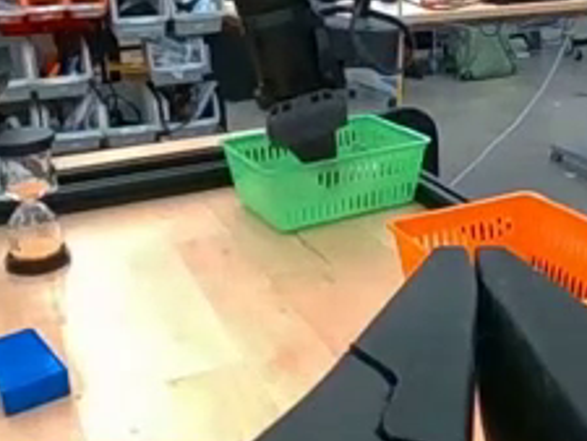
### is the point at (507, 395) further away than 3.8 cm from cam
yes

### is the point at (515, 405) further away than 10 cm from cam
no

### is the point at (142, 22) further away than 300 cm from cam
no

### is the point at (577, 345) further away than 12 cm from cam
no

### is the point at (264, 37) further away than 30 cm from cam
yes

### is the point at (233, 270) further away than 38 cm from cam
yes

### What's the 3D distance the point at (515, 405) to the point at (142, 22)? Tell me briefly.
That's roughly 221 cm.

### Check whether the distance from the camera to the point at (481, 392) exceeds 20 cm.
no

